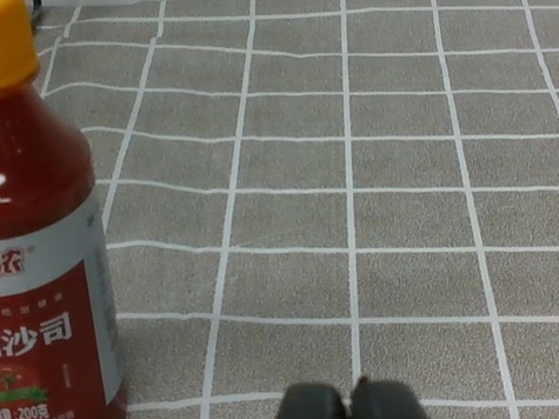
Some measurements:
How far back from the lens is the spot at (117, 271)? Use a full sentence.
The distance between the lens and the spot at (117, 271) is 15.9 inches.
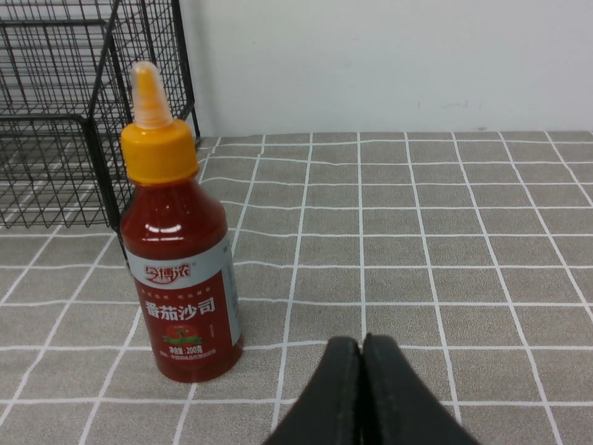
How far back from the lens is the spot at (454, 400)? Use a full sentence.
The distance between the lens and the spot at (454, 400) is 12.1 inches.
